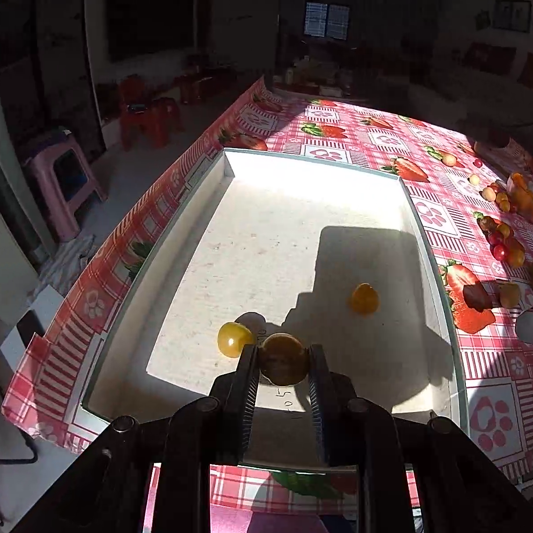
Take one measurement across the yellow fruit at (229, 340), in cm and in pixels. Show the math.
Actual size: about 2.1 cm
Opposite edges: (219, 350), (245, 327)
Size in pixels = sqrt((245 - 219)^2 + (350 - 327)^2) = 35 px
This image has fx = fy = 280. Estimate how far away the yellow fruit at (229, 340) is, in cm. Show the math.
Depth = focal length * actual size / size in pixels = 280 * 2.1 / 35 = 16.8 cm
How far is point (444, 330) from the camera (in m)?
0.160
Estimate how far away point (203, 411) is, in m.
0.074
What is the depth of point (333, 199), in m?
0.289
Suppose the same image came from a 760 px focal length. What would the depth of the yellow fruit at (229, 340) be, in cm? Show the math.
Depth = focal length * actual size / size in pixels = 760 * 2.1 / 35 = 45.6 cm
